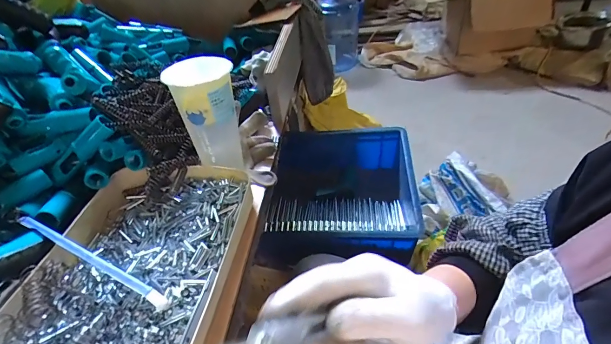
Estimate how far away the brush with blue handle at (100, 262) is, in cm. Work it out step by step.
Edges: (22, 216), (168, 307)
Real size ~ 19.5 cm
Apparent size = sqrt((168 - 22)**2 + (307 - 216)**2) = 172 px
Focal length ~ 340 px
Distance from the camera = focal length * real size / apparent size = 340 * 19.5 / 172 = 38.5 cm
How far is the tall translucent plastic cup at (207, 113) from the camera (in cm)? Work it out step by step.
Edges: (196, 56), (208, 166)
Real size ~ 15.4 cm
Apparent size = sqrt((208 - 196)**2 + (166 - 56)**2) = 111 px
Distance from the camera = focal length * real size / apparent size = 340 * 15.4 / 111 = 47.2 cm
